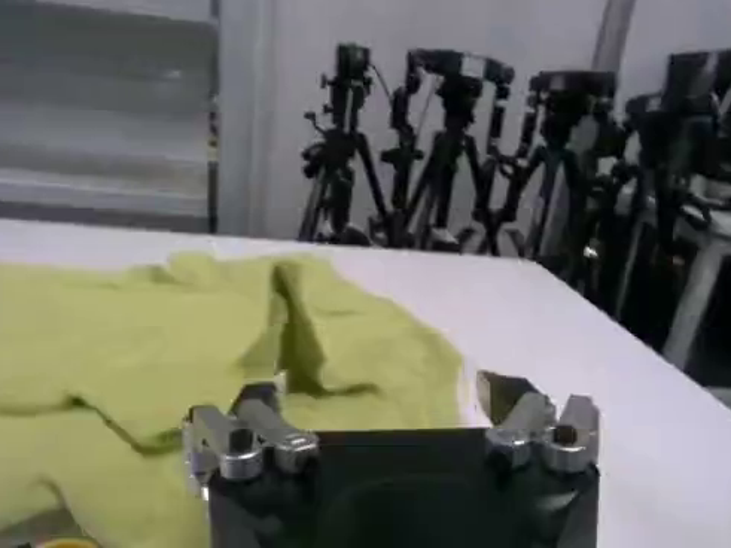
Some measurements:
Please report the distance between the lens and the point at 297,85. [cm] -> 149.7
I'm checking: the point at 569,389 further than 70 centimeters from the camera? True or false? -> false
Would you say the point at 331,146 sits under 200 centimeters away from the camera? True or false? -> true
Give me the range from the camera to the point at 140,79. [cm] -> 126.5
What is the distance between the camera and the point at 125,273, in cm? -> 43.2
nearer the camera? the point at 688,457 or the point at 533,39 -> point at 688,457
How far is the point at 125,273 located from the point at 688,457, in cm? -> 43.5
